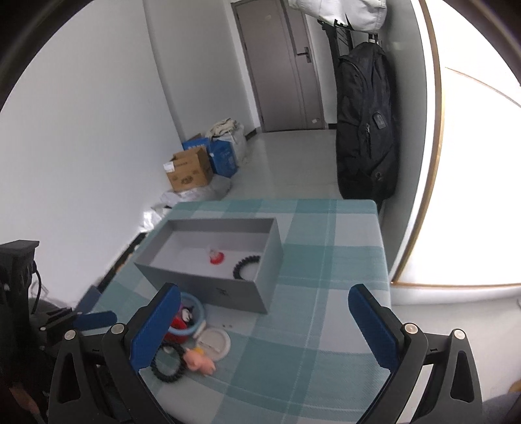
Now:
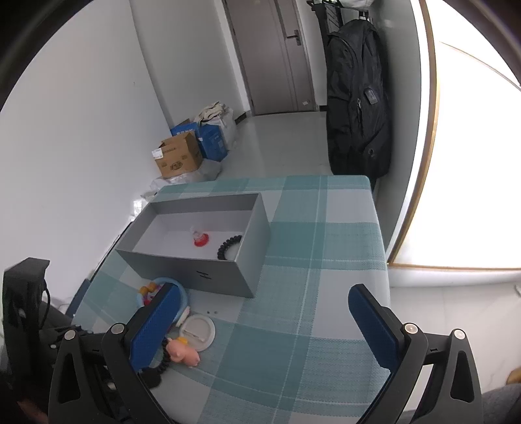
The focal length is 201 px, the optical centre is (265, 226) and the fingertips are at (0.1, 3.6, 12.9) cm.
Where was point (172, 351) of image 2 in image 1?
[189, 361]
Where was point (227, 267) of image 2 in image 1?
[246, 286]
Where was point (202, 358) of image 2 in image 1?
[217, 367]
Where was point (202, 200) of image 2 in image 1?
[219, 221]
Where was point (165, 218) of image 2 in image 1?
[182, 235]
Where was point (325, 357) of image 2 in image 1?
[331, 368]
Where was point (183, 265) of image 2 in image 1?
[202, 282]
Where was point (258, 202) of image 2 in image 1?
[274, 226]
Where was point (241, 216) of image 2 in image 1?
[256, 238]
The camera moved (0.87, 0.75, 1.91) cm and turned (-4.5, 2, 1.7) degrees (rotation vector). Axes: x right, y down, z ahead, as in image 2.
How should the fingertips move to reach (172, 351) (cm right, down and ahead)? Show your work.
Match in image 1: (189, 361)
Lens distortion: too large to triangulate
Estimated depth ≈ 14.0 cm
Right of the camera ≈ -8.3 cm
Down from the camera ≈ 11.2 cm
From the fingertips = (right, down, depth) − fingertips = (-8.3, 11.2, 14.0) − (0.1, 3.6, 12.9) = (-8.4, 7.6, 1.1) cm
Would the fingertips close on that exact spot? no
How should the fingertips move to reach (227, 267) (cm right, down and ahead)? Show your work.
Match in image 1: (246, 286)
Lens distortion: small
Without the rotation = (246, 286) rotated by (4.5, -2, -1.7) degrees = (241, 270)
Disparity in x = 241 − 227 = 14 px
Pixels from centre = 241 − 265 = -24 px
Depth = (focal length × move right − pixels from centre × move ahead) / disparity = (201 × 0.87 − (-24) × 1.91) / 14 = (174.87 − (-45.84)) / 14 = 220.71 / 14 = 15.8 cm
Right of the camera = (x − centre x) × depth / focal length = (227 − 265) × 15.8 / 201 = -3.0 cm
Down from the camera = (y − centre y) × depth / focal length = (267 − 226) × 15.8 / 201 = 3.2 cm
From the fingertips = (right, down, depth) − fingertips = (-3.0, 3.2, 15.8) − (0.1, 3.6, 12.9) = (-3.1, -0.4, 2.9) cm
Would the fingertips close on that exact spot? no
